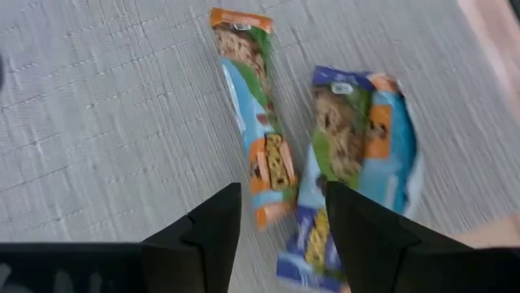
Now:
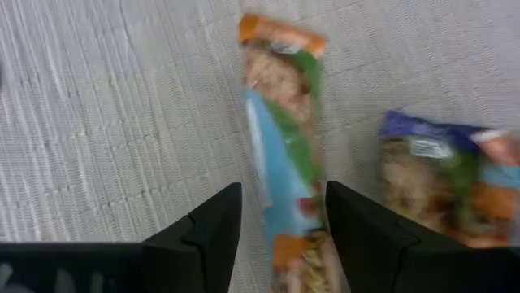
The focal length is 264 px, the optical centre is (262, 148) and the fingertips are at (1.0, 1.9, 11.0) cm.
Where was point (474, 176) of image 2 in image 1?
[370, 103]
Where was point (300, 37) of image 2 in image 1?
[253, 19]
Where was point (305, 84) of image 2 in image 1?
[258, 47]
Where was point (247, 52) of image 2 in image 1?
[217, 32]
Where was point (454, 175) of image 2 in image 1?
[359, 104]
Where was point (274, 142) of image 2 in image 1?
[241, 86]
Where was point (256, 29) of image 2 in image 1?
[222, 17]
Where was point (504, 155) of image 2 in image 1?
[385, 86]
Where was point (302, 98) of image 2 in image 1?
[256, 57]
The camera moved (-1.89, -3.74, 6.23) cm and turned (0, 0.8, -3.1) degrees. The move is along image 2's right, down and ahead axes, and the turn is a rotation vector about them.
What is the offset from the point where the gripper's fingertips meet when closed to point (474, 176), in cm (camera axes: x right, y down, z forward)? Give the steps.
Same point in image 1: (370, 103)
Lens distortion: small
Without the rotation = (370, 103) rotated by (0, -0.8, 3.1) degrees = (368, 109)
Shift in x = 368 - 474 = -106 px
Pixels from centre = 368 - 262 = 106 px
Depth = (focal length * move right - pixels from centre * move ahead) / shift = (264 * (-1.89) - 106 * 6.23) / (-106) = (-498.96 - 660.38) / (-106) = -1159.34 / (-106) = 10.9 cm
Right of the camera: about 8.9 cm
Down from the camera: about 1.1 cm
From the fingertips = (right, down, depth) - fingertips = (8.9, 1.1, 10.9) - (1.0, 1.9, 11.0) = (7.9, -0.8, -0.1) cm
If I closed now, would that point be between the fingertips? no
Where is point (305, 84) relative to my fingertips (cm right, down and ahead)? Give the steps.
Same point in image 1: (258, 47)
Lens distortion: small
Without the rotation = (258, 47) rotated by (0, -0.8, 3.1) degrees = (260, 47)
Shift in x = 260 - 305 = -45 px
Pixels from centre = 260 - 262 = -2 px
Depth = (focal length * move right - pixels from centre * move ahead) / shift = (264 * (-1.89) - (-2) * 6.23) / (-45) = (-498.96 - (-12.46)) / (-45) = -486.5 / (-45) = 10.8 cm
Right of the camera = (x - centre x) * depth / focal length = (305 - 262) * 10.8 / 264 = 1.8 cm
Down from the camera = (y - centre y) * depth / focal length = (84 - 148) * 10.8 / 264 = -2.6 cm
From the fingertips = (right, down, depth) - fingertips = (1.8, -2.6, 10.8) - (1.0, 1.9, 11.0) = (0.8, -4.5, -0.2) cm
If I closed now, would that point be between the fingertips? no
